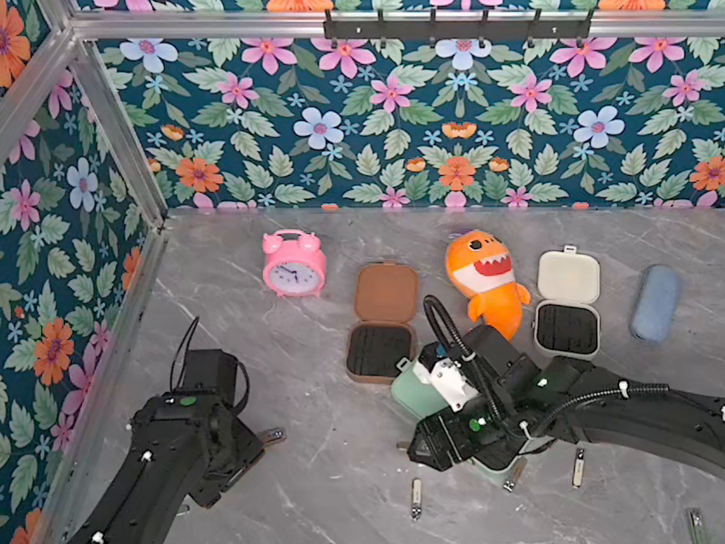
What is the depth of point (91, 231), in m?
1.065
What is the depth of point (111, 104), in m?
1.053
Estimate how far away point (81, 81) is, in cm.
100.8
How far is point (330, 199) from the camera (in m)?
1.241
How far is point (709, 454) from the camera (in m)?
0.504
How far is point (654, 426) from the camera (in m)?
0.557
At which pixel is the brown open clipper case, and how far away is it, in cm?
(381, 338), 103.4 cm
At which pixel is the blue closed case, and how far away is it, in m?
(661, 287), 1.092 m
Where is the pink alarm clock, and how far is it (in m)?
(295, 262), 1.044 m
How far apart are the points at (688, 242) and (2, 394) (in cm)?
114.5
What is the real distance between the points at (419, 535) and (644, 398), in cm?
42.7
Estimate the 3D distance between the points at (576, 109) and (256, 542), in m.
0.853
